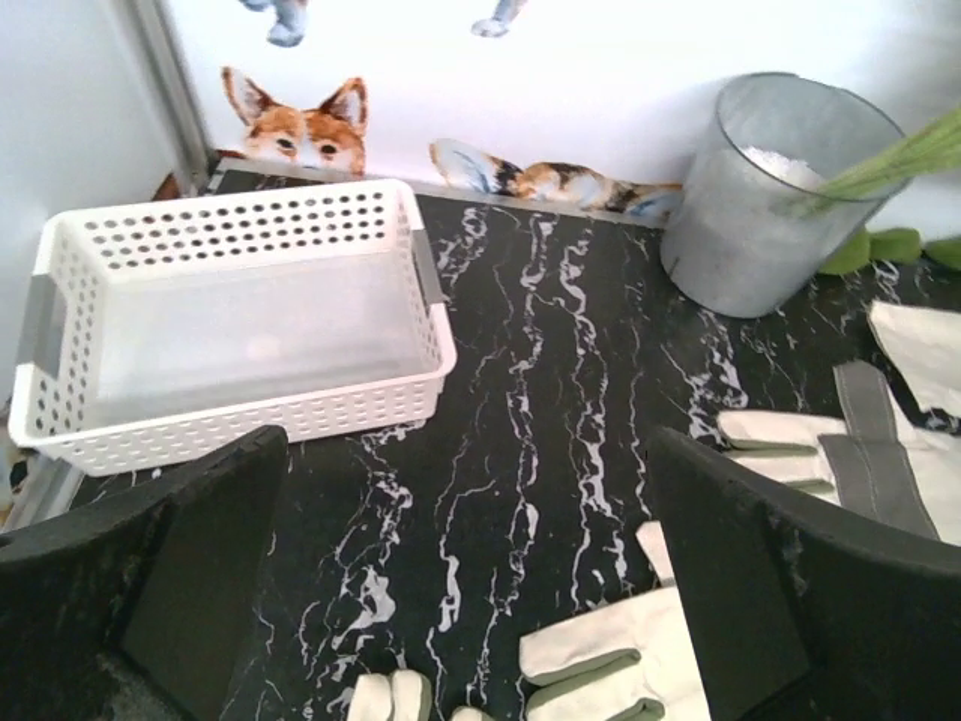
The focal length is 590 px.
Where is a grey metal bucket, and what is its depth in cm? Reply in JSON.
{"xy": [766, 197], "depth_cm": 46.7}
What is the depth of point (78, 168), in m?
0.485
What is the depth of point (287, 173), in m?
0.655
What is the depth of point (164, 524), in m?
0.092
